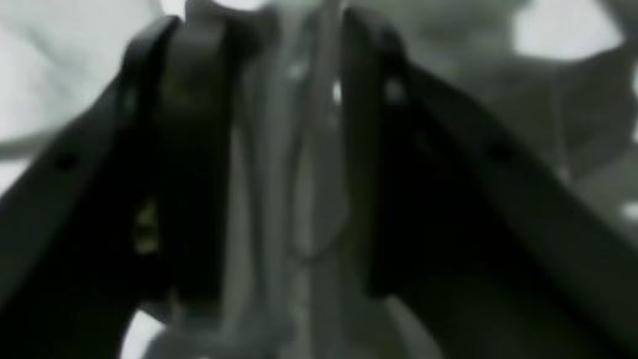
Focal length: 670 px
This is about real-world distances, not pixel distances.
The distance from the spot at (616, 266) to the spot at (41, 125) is 113 millimetres.
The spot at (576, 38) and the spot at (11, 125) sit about 115 millimetres from each other.
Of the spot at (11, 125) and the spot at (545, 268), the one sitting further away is the spot at (11, 125).
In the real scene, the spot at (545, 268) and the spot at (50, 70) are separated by 107 millimetres, point to point.
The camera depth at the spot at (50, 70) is 135 millimetres.
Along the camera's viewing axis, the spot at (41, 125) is 137 millimetres out.
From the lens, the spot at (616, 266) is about 67 millimetres away.
